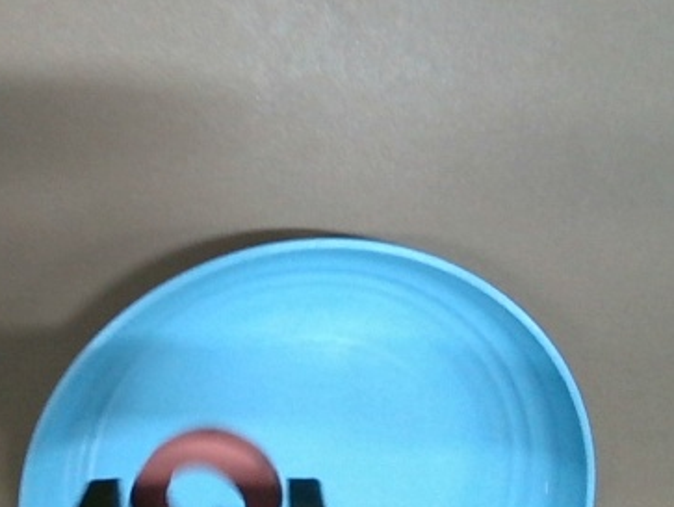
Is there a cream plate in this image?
No.
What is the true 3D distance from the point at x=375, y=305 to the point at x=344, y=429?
Around 4.8 cm, point to point.
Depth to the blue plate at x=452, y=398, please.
About 26.5 cm from the camera.
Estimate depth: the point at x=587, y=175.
Roughly 26.3 cm.
